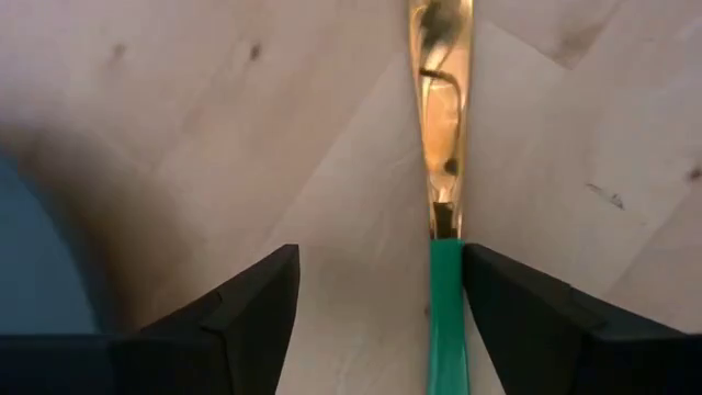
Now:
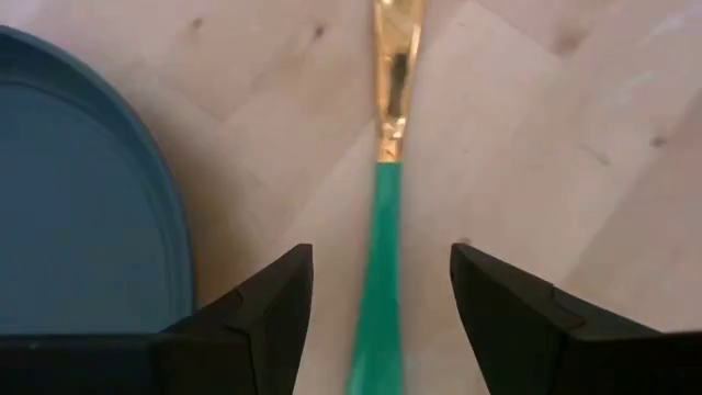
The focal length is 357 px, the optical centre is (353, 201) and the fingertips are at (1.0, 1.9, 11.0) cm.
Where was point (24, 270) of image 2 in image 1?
out of view
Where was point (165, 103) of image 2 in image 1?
[92, 148]
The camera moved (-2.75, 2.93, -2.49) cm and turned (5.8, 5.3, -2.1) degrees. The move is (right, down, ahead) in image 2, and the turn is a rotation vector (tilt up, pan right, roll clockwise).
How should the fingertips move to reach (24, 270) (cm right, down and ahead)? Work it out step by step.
Match in image 1: out of view, so can't triangulate
Estimated depth ≈ 12.8 cm
Right of the camera ≈ -12.0 cm
Down from the camera ≈ 2.5 cm
Offset = (right, down, depth) − fingertips = (-12.0, 2.5, 12.8) − (1.0, 1.9, 11.0) = (-13.0, 0.6, 1.8) cm
Would closing now pinch that exact spot? no
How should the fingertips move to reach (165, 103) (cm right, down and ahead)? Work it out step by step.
Match in image 1: (92, 148)
Lens distortion: small
Corrected for the turn = (92, 148) rotated by (-5.8, -5.3, 2.1) degrees = (43, 171)
Disparity in x = 43 − 165 = -122 px
Pixels from centre = 43 − 353 = -310 px
Depth = (focal length × move right − pixels from centre × move ahead) ÷ disparity = (357 × (-2.75) − (-310) × (-2.49)) ÷ (-122) = (-981.75 − 771.9) ÷ (-122) = -1753.65 ÷ (-122) = 14.4 cm
Right of the camera = (x − centre x) × depth ÷ focal length = (165 − 353) × 14.4 ÷ 357 = -7.6 cm
Down from the camera = (y − centre y) × depth ÷ focal length = (103 − 201) × 14.4 ÷ 357 = -4.0 cm
Offset = (right, down, depth) − fingertips = (-7.6, -4.0, 14.4) − (1.0, 1.9, 11.0) = (-8.6, -5.9, 3.4) cm
Would closing now pinch that exact spot? no
